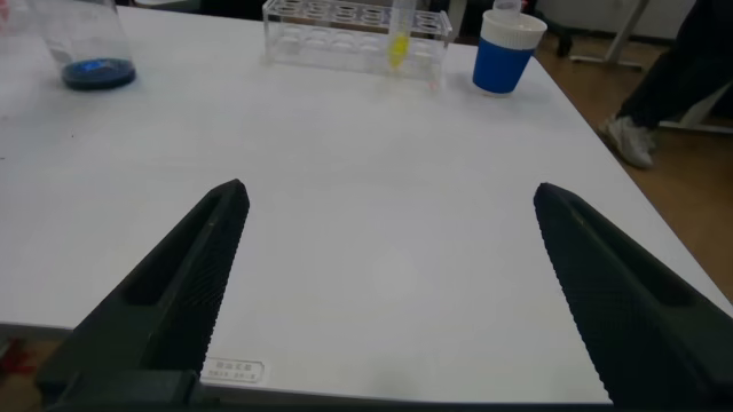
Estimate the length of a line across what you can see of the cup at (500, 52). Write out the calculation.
Real size ≈ 6.3 cm
Opposite edges: (478, 49), (529, 58)
Size in pixels = √((529 − 478)² + (58 − 49)²) = 52 px
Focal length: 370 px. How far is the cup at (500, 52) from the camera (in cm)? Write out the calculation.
Depth = focal length × real size / size in pixels = 370 × 6.3 / 52 = 44.8 cm
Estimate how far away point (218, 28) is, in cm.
58.1
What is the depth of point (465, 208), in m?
0.328
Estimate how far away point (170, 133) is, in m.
0.371
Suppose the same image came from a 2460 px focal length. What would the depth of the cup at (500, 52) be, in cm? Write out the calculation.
Depth = focal length × real size / size in pixels = 2460 × 6.3 / 52 = 298.0 cm
